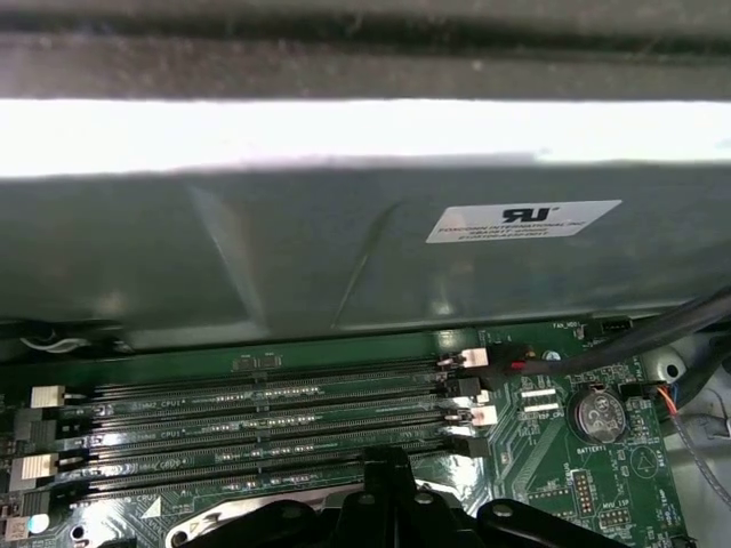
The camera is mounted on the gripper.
The spot at pixel [286, 422] — depth? -> 163 mm
Could you figure out which of the spot at pixel [360, 508] and the spot at pixel [665, 297] is farther away? -> the spot at pixel [665, 297]
In this picture, how far from the camera is the spot at pixel [595, 250]? -> 99 mm
How far away does the spot at pixel [538, 313] sit from the point where this was shot? -> 175 mm
Please estimate how far the spot at pixel [595, 250] lies from the spot at pixel [367, 337]. -> 97 mm
